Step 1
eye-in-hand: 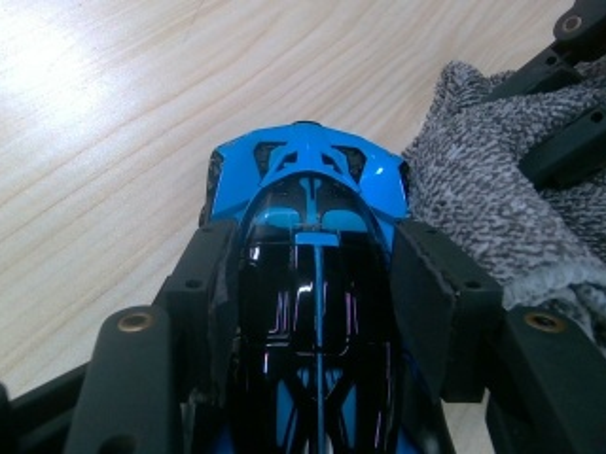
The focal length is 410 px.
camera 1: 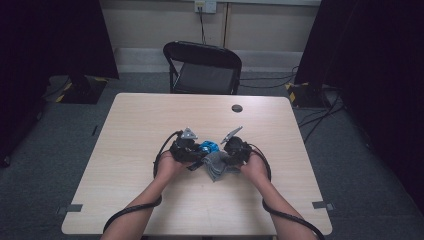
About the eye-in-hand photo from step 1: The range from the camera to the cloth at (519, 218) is 9.9 cm.
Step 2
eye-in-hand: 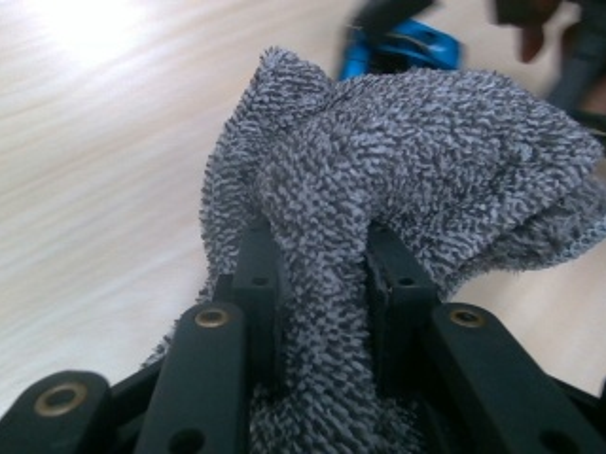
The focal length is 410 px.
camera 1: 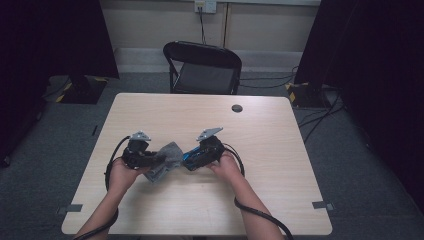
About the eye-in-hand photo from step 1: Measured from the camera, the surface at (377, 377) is 8.4 cm away.
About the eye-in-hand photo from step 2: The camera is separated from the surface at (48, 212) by 16.2 cm.
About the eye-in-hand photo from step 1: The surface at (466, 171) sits 11.4 cm from the camera.
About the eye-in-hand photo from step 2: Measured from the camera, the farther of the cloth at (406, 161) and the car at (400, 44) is the car.
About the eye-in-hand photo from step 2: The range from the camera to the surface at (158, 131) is 19.2 cm.
